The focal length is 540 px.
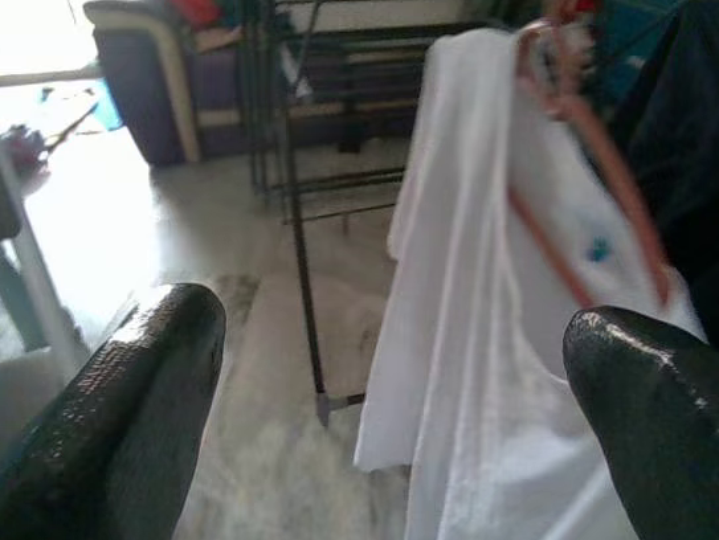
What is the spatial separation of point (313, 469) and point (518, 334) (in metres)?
0.634

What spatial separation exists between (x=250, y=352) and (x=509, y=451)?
779 millimetres

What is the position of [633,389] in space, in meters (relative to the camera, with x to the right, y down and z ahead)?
(0.041, 0.018, 0.080)

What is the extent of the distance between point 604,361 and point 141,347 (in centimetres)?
7.2

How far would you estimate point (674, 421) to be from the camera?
0.070 meters

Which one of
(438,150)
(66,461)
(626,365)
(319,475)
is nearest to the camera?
(66,461)

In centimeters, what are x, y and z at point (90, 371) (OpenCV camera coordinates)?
(-3.5, 1.3, 7.0)

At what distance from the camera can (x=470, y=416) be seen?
40.0 cm

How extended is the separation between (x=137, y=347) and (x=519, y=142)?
304 mm

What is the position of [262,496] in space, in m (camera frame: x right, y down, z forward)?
(-0.152, 0.358, 0.838)

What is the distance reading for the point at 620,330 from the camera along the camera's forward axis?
0.278ft

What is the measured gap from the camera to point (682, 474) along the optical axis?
0.068 metres

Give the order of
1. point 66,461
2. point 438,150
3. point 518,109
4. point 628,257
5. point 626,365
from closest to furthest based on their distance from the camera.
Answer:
point 66,461, point 626,365, point 628,257, point 518,109, point 438,150

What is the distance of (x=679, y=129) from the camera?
405 millimetres

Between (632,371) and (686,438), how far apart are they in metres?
0.014

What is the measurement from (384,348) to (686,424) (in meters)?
0.564

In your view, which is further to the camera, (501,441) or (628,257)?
(501,441)

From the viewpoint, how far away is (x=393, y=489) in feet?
2.783

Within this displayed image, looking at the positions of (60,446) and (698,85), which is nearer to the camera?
(60,446)

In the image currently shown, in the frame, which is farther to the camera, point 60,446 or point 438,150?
point 438,150

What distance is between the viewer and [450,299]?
43.3cm

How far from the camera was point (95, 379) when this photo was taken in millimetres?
68

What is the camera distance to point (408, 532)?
686 mm
